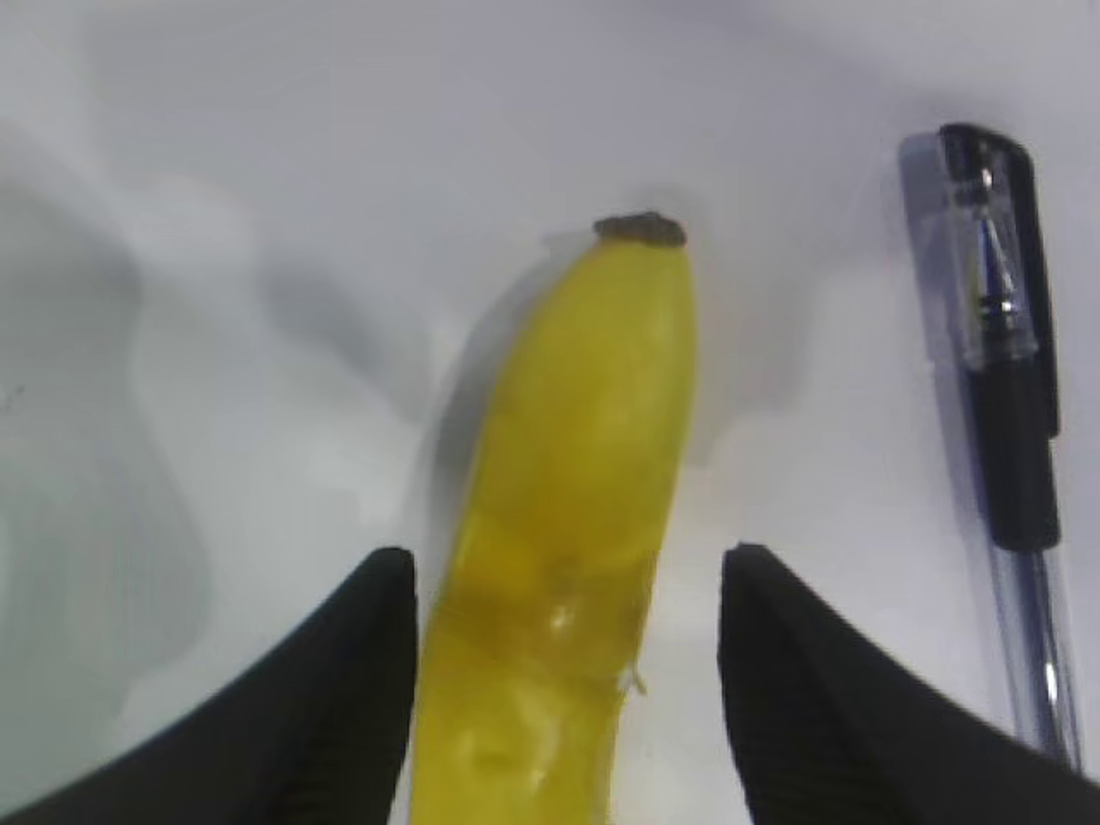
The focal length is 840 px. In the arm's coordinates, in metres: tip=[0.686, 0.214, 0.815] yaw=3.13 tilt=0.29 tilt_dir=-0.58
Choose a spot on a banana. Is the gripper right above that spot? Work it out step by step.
Banana: at (576, 518)
Going straight down, the gripper lands at: (575, 589)
Gap right in the image ~ 0.000 m
Gap up in the image ~ 0.010 m
Image right, in the arm's axes = (cos(yaw), sin(yaw)) = (cos(3.13), sin(3.13)) = (-1.000, 0.012)
Image up, in the arm's axes = (-sin(yaw), cos(yaw)) = (-0.012, -1.000)
Move = gap right * image right + gap up * image up = 0.000 * (-1.000, 0.012) + 0.010 * (-0.012, -1.000) = (0.000, -0.010) m
Target = tip + move = (0.686, 0.214) + (0.000, -0.010) = (0.686, 0.204) m
Length of the move = sqrt(0.000**2 + (-0.010)**2) = 0.010 m
Lined up (within 0.02 m)? 0.010 < 0.02, so yes
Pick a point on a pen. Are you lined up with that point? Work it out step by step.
Pen: at (1006, 447)
Going straight down, the gripper lands at: (575, 589)
Gap right in the image ~ 0.064 m
Gap up in the image ~ 0.018 m
Image right, in the arm's axes = (cos(yaw), sin(yaw)) = (cos(3.13), sin(3.13)) = (-1.000, 0.012)
Image up, in the arm's axes = (-sin(yaw), cos(yaw)) = (-0.012, -1.000)
Move = gap right * image right + gap up * image up = 0.064 * (-1.000, 0.012) + 0.018 * (-0.012, -1.000) = (-0.064, -0.017) m
Target = tip + move = (0.686, 0.214) + (-0.064, -0.017) = (0.622, 0.197) m
Length of the move = sqrt((-0.064)**2 + (-0.017)**2) = 0.066 m
Lined up (within 0.02 m)? 0.066 >= 0.02, so no
